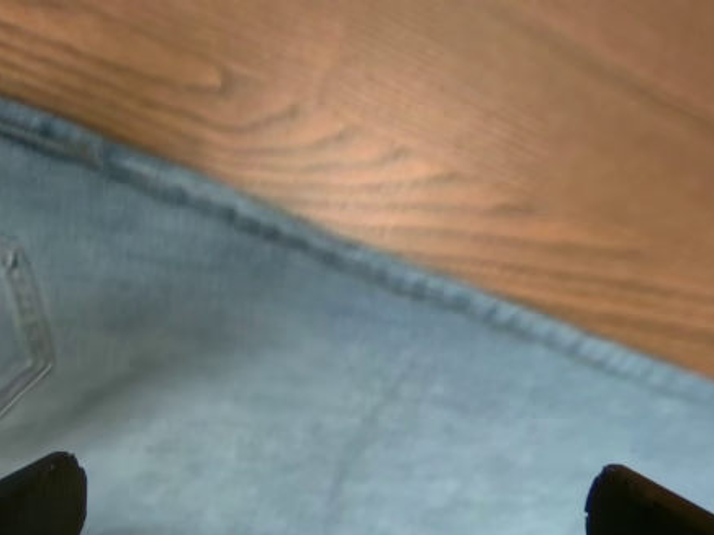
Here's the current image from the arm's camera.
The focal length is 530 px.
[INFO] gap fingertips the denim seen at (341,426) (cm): 21.4
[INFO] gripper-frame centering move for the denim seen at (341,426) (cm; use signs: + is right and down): [0.1, 12.9]
